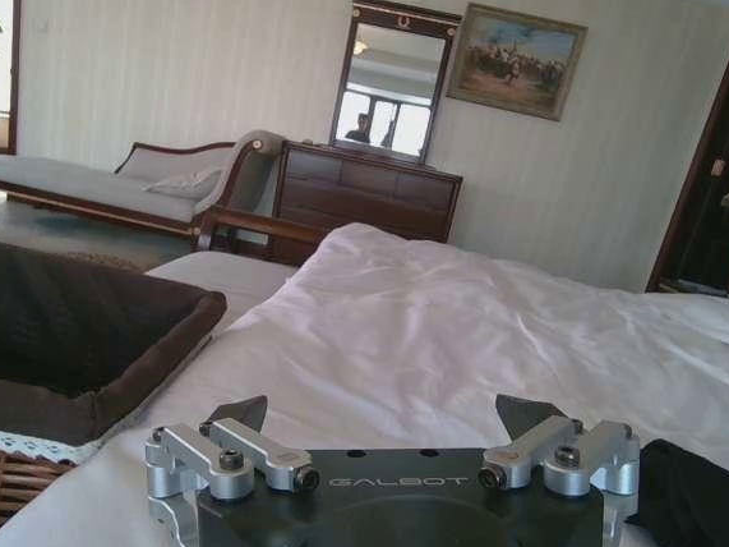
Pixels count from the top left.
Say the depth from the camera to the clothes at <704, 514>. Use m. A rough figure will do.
0.4 m, roughly.
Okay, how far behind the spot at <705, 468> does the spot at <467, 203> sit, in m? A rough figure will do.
Around 3.2 m deeper.
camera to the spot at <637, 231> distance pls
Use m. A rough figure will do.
That's 3.6 m.
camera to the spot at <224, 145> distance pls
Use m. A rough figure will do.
Approximately 3.6 m.
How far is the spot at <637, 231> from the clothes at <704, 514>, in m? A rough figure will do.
Best guess: 3.7 m.
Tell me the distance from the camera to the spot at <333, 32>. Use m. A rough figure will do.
That's 3.5 m.
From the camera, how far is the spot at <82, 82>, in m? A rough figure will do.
I'd say 3.6 m.
